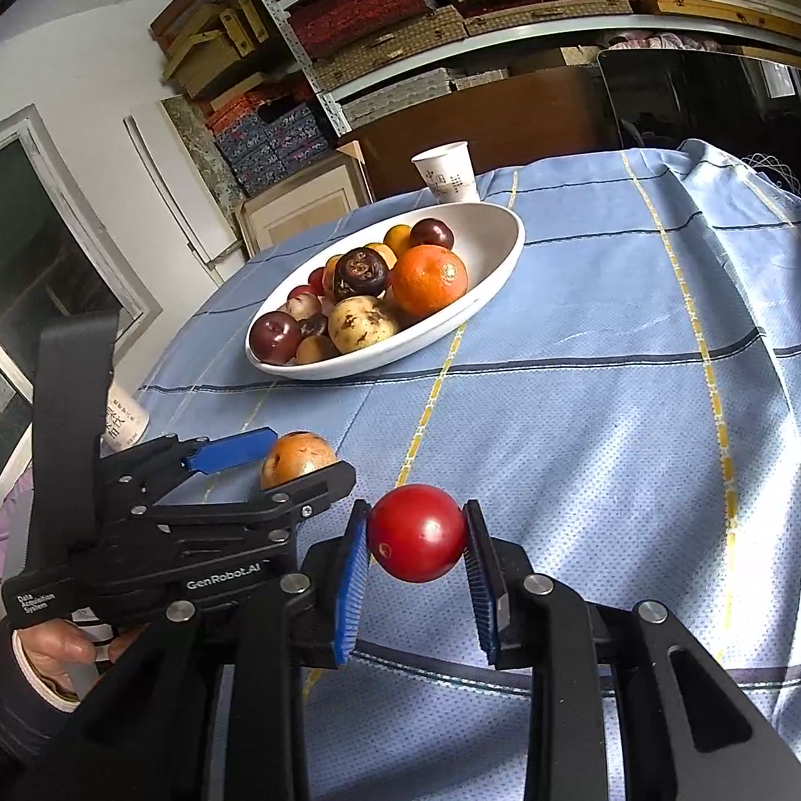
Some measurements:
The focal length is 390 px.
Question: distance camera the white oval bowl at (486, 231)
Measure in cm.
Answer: 32.0 centimetres

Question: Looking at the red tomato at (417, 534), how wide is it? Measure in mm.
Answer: 28 millimetres

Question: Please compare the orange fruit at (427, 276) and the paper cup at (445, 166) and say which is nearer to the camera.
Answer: the orange fruit

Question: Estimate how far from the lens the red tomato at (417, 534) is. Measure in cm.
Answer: 10.2 centimetres

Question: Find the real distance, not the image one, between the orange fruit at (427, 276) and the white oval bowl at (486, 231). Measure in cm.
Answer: 15.0 centimetres

